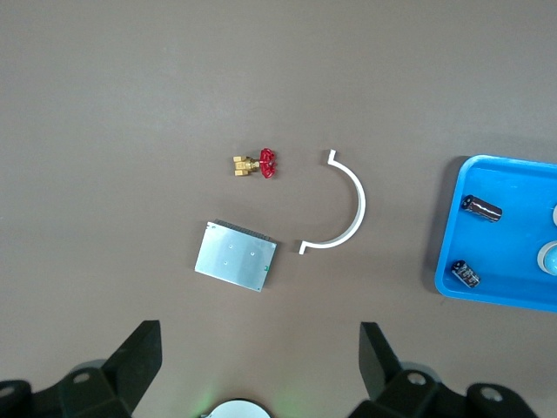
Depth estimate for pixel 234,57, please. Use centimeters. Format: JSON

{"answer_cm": 59.3}

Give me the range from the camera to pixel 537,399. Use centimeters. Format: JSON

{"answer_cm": 68.1}

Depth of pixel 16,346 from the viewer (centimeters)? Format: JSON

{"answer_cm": 70.7}

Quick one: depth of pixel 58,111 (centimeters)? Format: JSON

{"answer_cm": 62.0}

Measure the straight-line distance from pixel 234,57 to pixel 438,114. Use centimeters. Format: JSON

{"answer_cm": 37.4}

